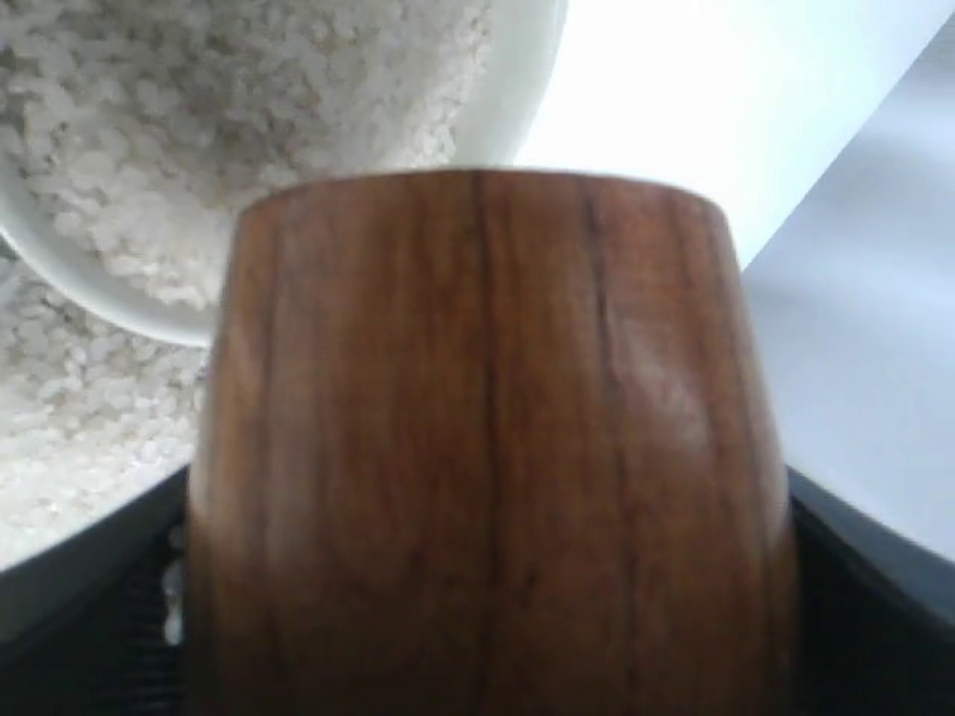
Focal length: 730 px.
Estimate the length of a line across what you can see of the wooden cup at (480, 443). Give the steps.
Actual size ≈ 6.5 cm
Opposite edges: (200, 443), (776, 443)
Size in pixels = 776 - 200 = 576 px
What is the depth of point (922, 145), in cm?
65.0
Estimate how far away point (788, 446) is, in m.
0.57
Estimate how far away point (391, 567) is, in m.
0.07
